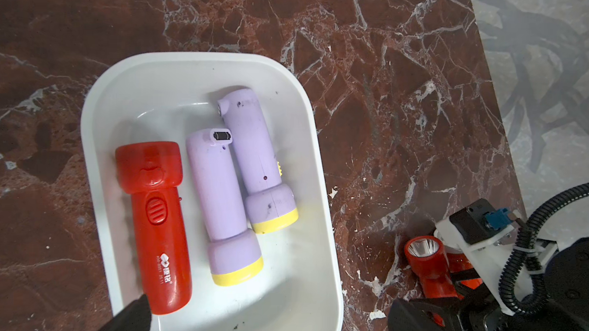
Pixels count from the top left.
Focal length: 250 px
Q1. What about the lavender flashlight seen at (234, 248), within 300 mm of the jaw tips? Return JSON.
A1. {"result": true}

